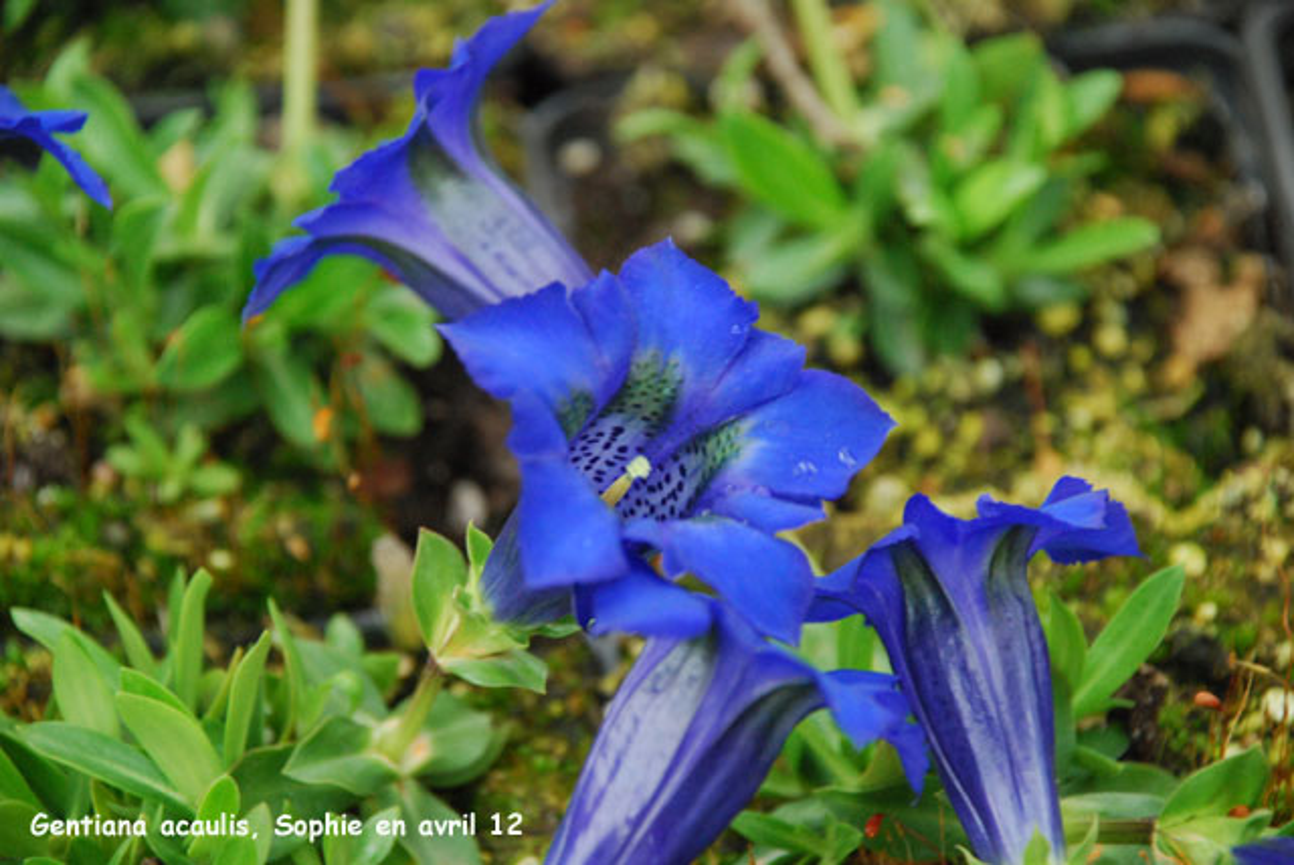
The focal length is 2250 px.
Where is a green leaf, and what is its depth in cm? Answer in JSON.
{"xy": [104, 760], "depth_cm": 23.2}
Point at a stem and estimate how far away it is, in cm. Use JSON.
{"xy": [415, 712], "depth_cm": 24.4}
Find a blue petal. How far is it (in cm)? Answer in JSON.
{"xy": [736, 568], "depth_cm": 20.3}
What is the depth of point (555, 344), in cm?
21.2
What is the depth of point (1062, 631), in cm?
24.3
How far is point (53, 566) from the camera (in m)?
0.297
